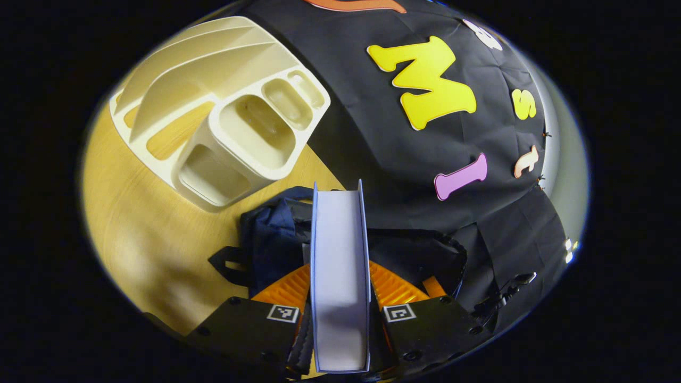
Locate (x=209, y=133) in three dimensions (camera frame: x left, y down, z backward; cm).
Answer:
(11.5, -6.1, -10.6)

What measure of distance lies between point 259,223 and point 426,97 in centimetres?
54.6

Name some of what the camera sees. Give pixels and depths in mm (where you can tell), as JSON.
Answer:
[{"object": "dark navy schoolbag", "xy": [272, 239], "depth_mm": 219}, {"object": "book", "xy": [340, 276], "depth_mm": 100}, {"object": "wooden table", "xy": [138, 234]}, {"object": "cream bookshelf", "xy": [234, 123]}]

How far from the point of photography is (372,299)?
8.7 cm

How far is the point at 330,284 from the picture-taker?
9.7 centimetres

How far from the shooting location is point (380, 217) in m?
0.69

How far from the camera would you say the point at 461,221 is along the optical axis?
2.128 ft

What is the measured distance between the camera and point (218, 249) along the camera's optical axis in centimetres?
17.9

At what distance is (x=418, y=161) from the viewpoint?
0.55m

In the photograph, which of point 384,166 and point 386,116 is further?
point 384,166

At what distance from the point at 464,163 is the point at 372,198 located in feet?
1.35

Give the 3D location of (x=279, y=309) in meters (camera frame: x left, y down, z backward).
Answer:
(0.030, 0.066, -0.061)

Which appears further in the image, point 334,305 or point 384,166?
point 384,166

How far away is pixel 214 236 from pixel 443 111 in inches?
25.75

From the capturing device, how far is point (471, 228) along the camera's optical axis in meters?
0.65

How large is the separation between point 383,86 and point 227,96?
1.274 ft

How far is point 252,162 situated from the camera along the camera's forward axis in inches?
5.43
